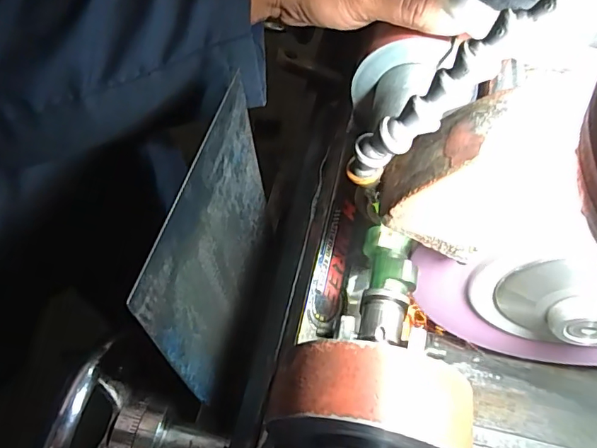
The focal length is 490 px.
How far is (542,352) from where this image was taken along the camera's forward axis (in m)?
0.289

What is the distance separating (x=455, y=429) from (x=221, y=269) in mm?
195

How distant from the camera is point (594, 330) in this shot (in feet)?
0.739

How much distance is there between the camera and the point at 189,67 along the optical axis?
323 mm

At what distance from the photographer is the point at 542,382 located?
1.034ft

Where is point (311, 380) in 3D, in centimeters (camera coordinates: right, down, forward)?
(0.5, 5.8, 18.3)

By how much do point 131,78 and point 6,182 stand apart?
121 mm

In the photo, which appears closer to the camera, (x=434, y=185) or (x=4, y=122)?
(x=434, y=185)

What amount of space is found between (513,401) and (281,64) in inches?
17.14

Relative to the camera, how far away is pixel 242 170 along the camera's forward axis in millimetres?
349

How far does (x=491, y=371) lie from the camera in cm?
31.8

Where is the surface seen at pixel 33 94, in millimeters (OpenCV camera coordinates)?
(-165, -80, 302)

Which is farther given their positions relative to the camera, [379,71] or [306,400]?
[379,71]

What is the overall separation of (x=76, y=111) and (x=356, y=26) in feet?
0.616

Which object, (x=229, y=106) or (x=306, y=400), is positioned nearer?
(x=306, y=400)

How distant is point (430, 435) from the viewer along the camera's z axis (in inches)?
6.66

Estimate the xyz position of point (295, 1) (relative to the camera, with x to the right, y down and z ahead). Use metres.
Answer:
(-0.002, -0.139, 0.307)

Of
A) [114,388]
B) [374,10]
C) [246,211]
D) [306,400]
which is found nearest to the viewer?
[306,400]

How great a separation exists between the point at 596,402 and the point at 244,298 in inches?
9.98

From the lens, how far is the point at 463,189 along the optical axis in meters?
0.187

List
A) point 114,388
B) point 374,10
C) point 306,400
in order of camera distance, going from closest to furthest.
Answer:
point 306,400 → point 374,10 → point 114,388

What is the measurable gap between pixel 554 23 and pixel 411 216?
0.275 ft

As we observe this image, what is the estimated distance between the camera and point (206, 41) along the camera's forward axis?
317mm
